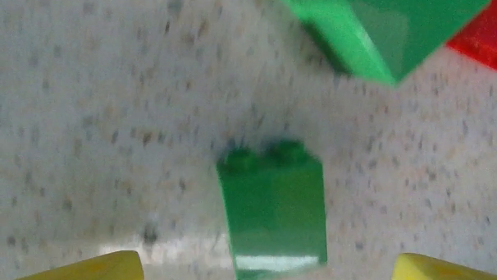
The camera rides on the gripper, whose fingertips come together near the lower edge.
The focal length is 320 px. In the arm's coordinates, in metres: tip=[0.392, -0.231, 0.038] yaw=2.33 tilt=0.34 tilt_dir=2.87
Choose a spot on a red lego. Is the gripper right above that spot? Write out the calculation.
Red lego: at (493, 39)
Going straight down, the gripper lands at: (259, 252)
Gap right in the image ~ 0.075 m
Gap up in the image ~ 0.064 m
Image right, in the arm's axes = (cos(yaw), sin(yaw)) = (cos(2.33), sin(2.33)) = (-0.688, 0.725)
Image up, in the arm's axes = (-sin(yaw), cos(yaw)) = (-0.725, -0.688)
Move = gap right * image right + gap up * image up = 0.075 * (-0.688, 0.725) + 0.064 * (-0.725, -0.688) = (-0.098, 0.010) m
Goal = tip + move = (0.392, -0.231) + (-0.098, 0.010) = (0.294, -0.221) m
Length of the move = sqrt((-0.098)**2 + 0.010**2) = 0.099 m
Lined up (within 0.02 m)? 0.099 >= 0.02, so no
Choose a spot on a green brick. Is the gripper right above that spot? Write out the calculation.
Green brick: at (272, 190)
Going straight down, the gripper lands at: (259, 252)
Gap right in the image ~ 0.004 m
Gap up in the image ~ 0.021 m
Image right, in the arm's axes = (cos(yaw), sin(yaw)) = (cos(2.33), sin(2.33)) = (-0.688, 0.725)
Image up, in the arm's axes = (-sin(yaw), cos(yaw)) = (-0.725, -0.688)
Move = gap right * image right + gap up * image up = 0.004 * (-0.688, 0.725) + 0.021 * (-0.725, -0.688) = (-0.018, -0.012) m
Goal = tip + move = (0.392, -0.231) + (-0.018, -0.012) = (0.374, -0.243) m
Length of the move = sqrt((-0.018)**2 + (-0.012)**2) = 0.022 m
Lined up (within 0.02 m)? 0.022 >= 0.02, so no
